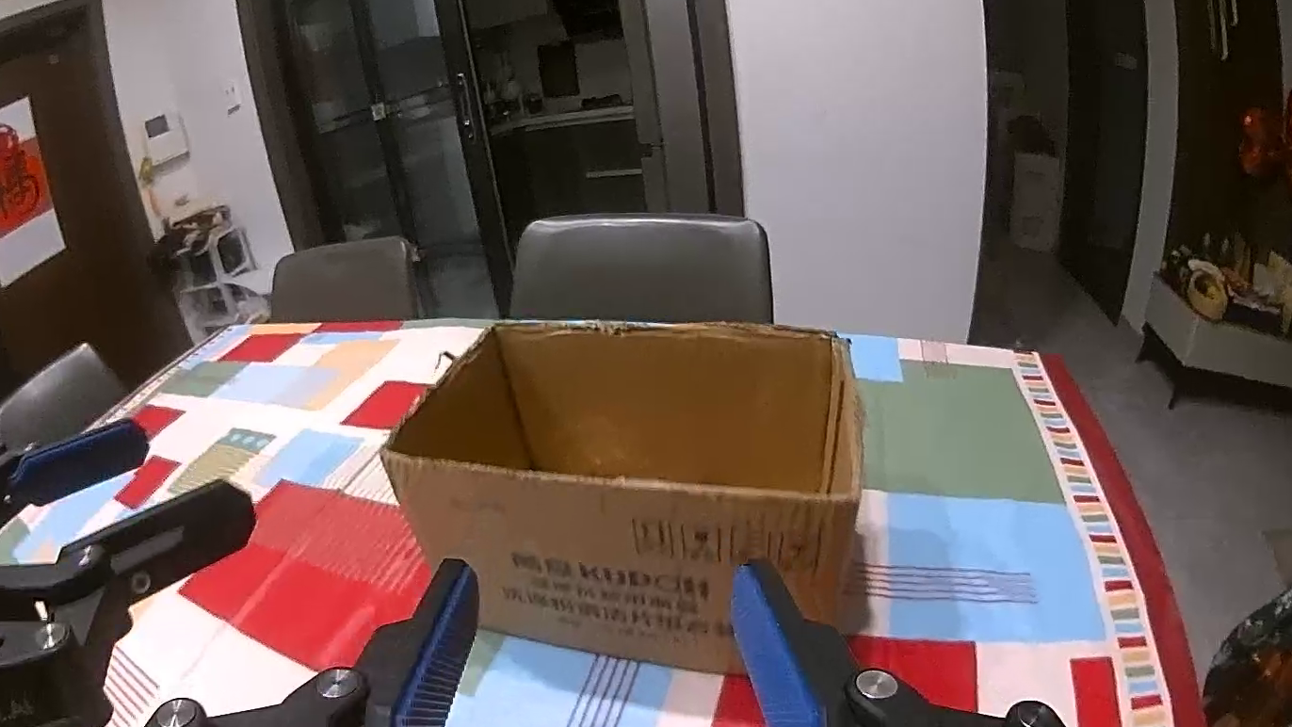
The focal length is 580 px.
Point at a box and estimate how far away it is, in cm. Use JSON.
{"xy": [584, 422], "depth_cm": 41.6}
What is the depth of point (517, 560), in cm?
29.4
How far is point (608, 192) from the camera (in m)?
3.384
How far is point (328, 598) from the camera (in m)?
0.399
